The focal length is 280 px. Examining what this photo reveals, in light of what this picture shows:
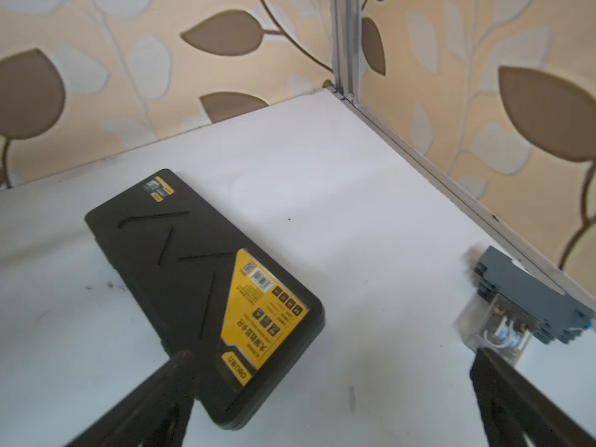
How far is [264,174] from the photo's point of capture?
0.35m

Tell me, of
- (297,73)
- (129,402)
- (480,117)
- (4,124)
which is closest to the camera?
(129,402)

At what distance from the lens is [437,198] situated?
0.29 metres

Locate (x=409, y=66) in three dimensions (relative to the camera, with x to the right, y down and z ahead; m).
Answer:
(0.141, -0.185, 0.326)

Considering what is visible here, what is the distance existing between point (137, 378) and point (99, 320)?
0.07 metres

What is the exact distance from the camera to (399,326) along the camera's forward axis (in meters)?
0.21

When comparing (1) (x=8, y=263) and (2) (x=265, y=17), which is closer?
(1) (x=8, y=263)

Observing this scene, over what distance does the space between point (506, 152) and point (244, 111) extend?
0.40 metres

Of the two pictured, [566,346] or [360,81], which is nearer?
[566,346]

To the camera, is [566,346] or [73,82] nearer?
[566,346]

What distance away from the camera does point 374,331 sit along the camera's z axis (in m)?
0.21

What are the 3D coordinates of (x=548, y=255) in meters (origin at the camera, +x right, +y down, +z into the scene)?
(0.227, 0.028, 0.226)

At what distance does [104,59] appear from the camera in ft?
1.23

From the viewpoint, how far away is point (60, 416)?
0.21 metres

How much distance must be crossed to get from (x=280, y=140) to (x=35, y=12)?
0.966 feet

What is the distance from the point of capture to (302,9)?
0.41 metres

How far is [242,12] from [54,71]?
0.806ft

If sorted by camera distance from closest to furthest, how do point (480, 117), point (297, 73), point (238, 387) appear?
point (238, 387) → point (480, 117) → point (297, 73)

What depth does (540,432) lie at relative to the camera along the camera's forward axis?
6.2cm

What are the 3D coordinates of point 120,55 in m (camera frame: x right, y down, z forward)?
(-0.229, -0.206, 0.378)

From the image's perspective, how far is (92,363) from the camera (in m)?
0.23

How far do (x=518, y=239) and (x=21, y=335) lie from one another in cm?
43.6

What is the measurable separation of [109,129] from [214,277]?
32.0 cm
